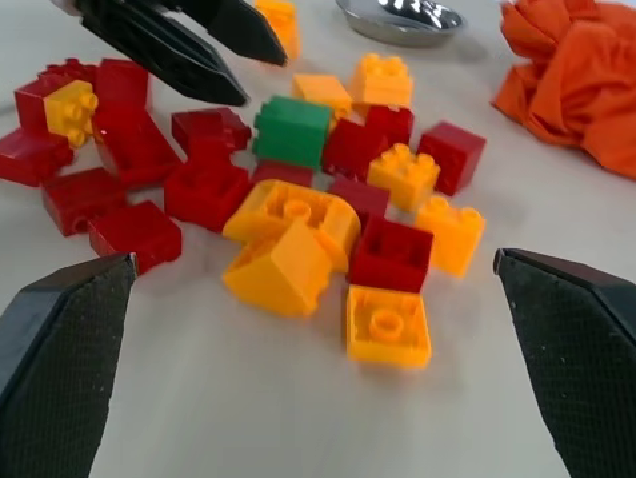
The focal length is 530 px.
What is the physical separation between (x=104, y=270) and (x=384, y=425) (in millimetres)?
136

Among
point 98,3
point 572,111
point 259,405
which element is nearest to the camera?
point 259,405

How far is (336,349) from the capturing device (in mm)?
216

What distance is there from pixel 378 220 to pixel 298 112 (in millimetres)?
92

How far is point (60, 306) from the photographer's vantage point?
0.071m

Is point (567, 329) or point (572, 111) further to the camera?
point (572, 111)

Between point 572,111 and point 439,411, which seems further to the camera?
point 572,111

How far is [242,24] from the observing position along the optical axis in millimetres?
324

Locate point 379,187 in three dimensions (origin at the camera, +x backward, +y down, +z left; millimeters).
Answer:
(-285, -28, -33)

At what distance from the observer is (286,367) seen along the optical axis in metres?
0.205

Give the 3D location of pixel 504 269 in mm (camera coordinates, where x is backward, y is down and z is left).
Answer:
(-104, 6, -36)

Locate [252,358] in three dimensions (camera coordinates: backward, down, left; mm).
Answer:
(-206, 47, 26)

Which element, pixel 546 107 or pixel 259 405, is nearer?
pixel 259 405

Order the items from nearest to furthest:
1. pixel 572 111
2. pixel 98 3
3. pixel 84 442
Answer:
pixel 84 442 → pixel 98 3 → pixel 572 111

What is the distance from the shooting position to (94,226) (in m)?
0.224

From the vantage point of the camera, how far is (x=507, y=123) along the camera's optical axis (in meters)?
0.427

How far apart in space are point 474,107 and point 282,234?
0.281m

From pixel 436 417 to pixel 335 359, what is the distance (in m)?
0.043

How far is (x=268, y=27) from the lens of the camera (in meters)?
0.328

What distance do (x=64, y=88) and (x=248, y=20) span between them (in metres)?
0.117

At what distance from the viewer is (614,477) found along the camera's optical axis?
71 mm

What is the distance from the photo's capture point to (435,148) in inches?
12.27
